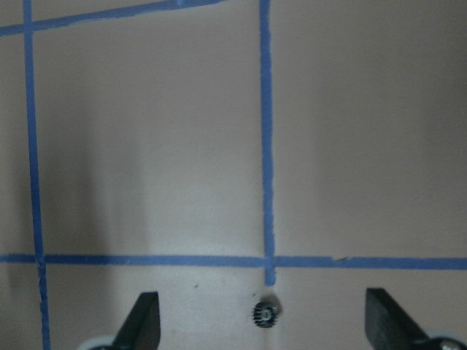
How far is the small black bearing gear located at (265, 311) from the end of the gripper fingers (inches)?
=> 6.4 inches in a straight line.
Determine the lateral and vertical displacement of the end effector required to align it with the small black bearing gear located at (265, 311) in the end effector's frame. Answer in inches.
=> Move 0.6 inches right and 3.2 inches down.
